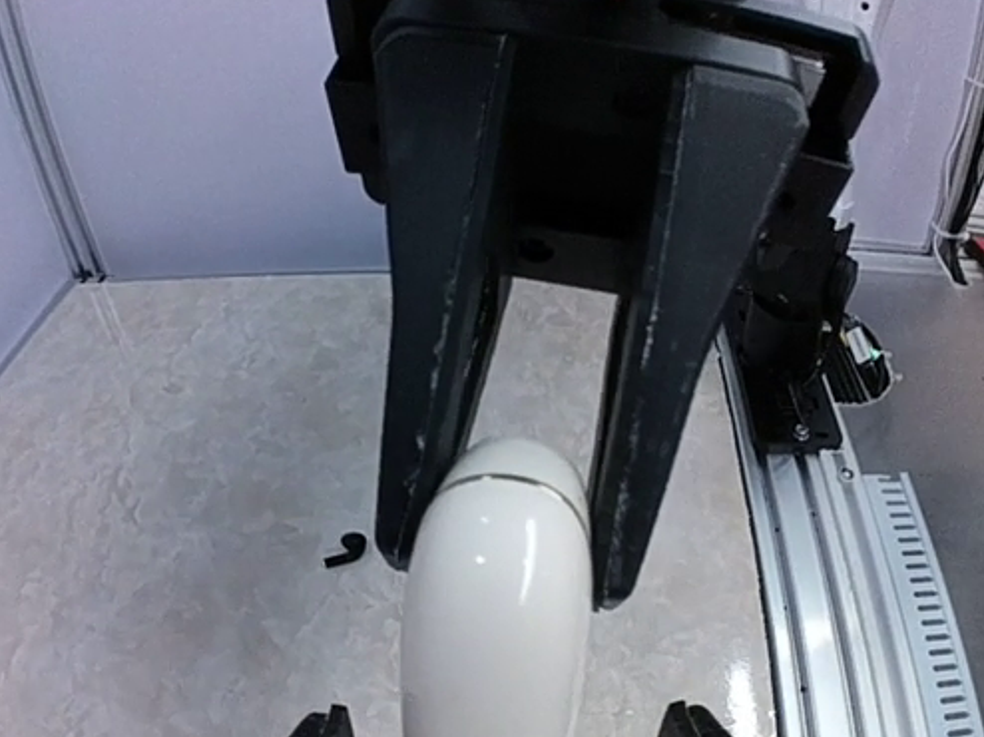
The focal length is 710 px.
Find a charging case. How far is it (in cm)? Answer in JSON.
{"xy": [494, 672], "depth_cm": 7.3}
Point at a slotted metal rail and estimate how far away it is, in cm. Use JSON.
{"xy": [873, 652], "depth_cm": 35.8}
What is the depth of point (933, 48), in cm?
54.0
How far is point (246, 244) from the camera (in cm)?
76.9
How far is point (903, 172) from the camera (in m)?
0.633
